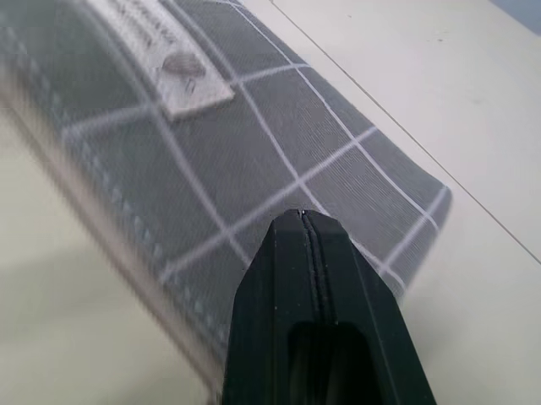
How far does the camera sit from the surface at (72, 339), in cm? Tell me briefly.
Relative to the camera, the surface at (72, 339) sits at a depth of 8.4 centimetres.
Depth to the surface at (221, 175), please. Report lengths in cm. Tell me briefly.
The distance from the camera to the surface at (221, 175) is 10.2 centimetres.
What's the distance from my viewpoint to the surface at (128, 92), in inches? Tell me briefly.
The camera sees the surface at (128, 92) at a depth of 3.8 inches.
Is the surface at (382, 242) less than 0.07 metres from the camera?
No.
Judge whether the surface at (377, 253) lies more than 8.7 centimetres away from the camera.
Yes.
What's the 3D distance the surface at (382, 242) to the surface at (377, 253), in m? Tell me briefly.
From the surface at (382, 242) to the surface at (377, 253) it is 0.006 metres.
